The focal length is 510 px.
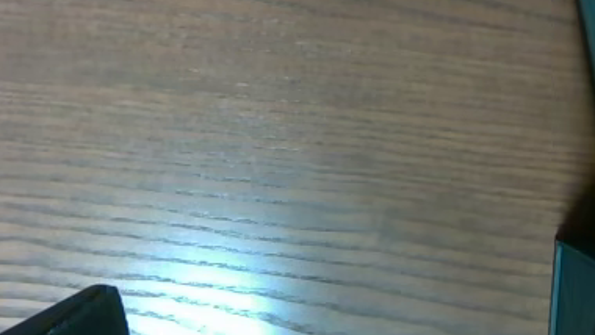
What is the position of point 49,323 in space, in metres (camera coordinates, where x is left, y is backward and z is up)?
(0.037, -0.082, -0.023)

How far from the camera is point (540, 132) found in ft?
0.93

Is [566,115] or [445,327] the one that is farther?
[445,327]

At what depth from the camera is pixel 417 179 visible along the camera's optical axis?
29.0 centimetres

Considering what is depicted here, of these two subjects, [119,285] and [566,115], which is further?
[119,285]

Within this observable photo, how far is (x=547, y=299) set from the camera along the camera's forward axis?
29.8cm

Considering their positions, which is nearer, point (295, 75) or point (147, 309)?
point (295, 75)

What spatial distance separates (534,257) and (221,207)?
0.19 metres

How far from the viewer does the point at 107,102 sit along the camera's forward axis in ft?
0.95

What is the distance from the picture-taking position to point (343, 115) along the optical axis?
286mm

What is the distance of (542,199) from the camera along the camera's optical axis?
0.29m

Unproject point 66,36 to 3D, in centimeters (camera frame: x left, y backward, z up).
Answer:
(12.4, -28.5, 7.1)

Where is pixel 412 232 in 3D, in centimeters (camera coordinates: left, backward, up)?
(-6.8, -29.5, -3.8)

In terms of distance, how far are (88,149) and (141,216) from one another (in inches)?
1.85

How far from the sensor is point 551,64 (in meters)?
0.28

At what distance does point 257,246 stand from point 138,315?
0.08m

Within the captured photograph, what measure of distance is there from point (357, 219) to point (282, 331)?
3.10 inches

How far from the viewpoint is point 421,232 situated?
0.29m

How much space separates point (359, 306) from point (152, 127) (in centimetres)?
15.6

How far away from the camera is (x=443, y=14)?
27.6 cm

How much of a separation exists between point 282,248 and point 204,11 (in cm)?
13.9
